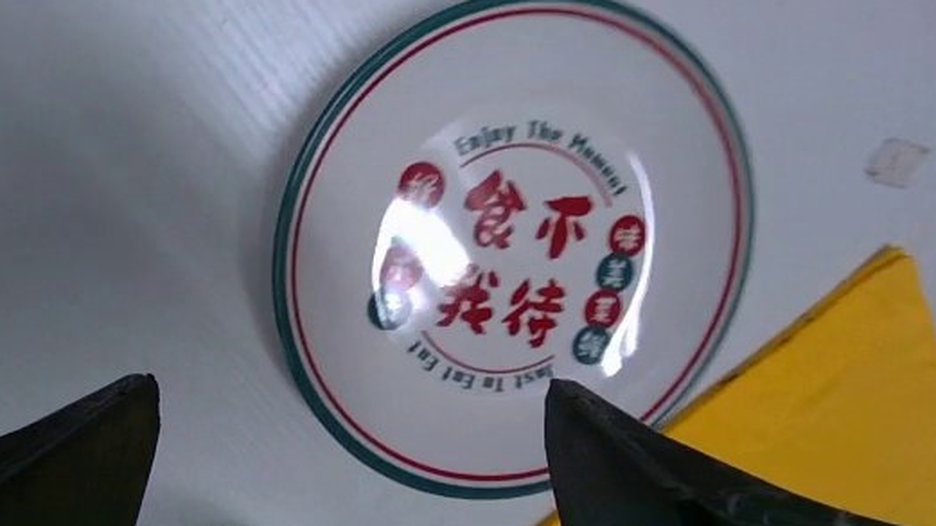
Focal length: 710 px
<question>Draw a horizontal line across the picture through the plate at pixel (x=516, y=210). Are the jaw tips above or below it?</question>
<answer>Below</answer>
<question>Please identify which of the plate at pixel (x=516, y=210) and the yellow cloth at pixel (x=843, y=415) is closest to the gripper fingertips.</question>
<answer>The plate</answer>
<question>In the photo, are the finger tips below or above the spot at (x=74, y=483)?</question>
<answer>Above</answer>
